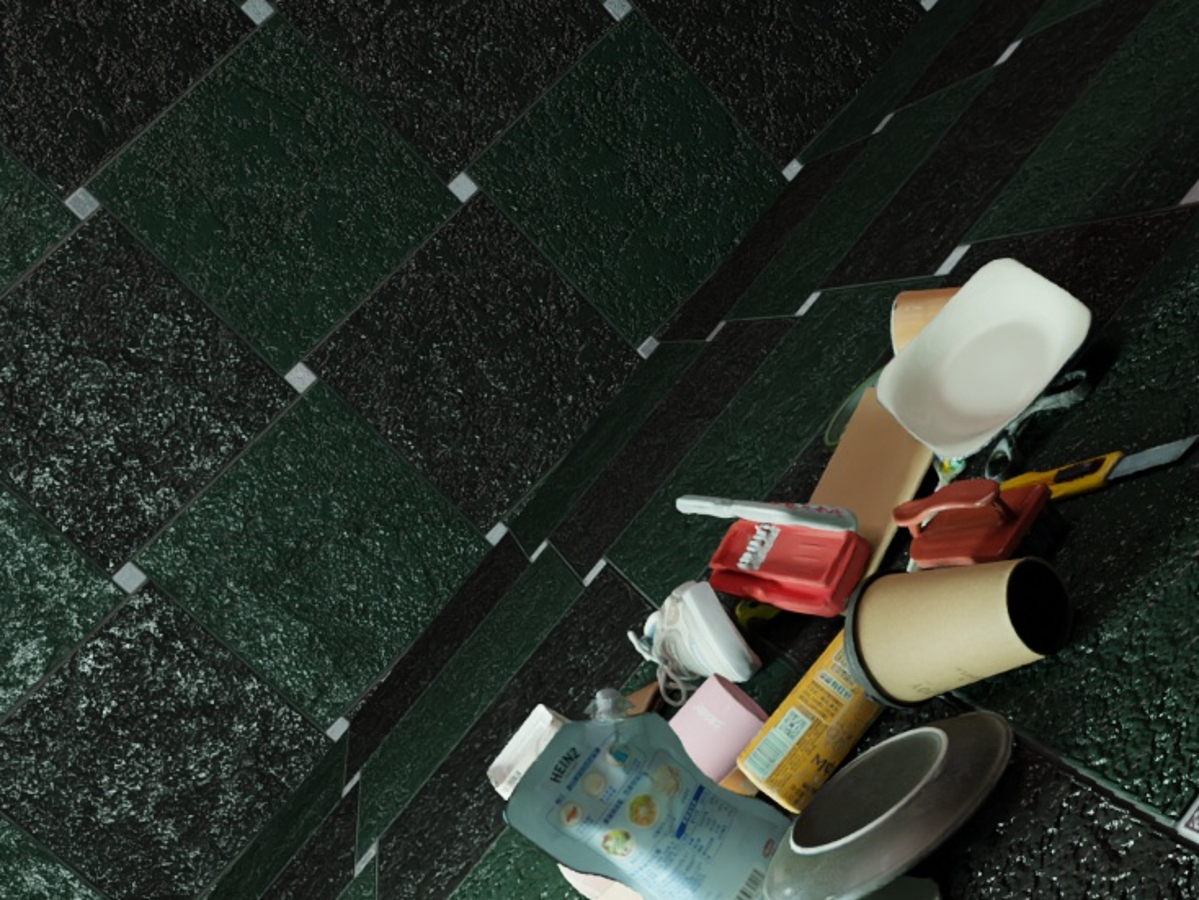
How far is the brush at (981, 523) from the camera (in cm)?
105.3
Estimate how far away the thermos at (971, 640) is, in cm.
94.7
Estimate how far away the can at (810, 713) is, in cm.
104.3
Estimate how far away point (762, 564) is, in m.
1.23
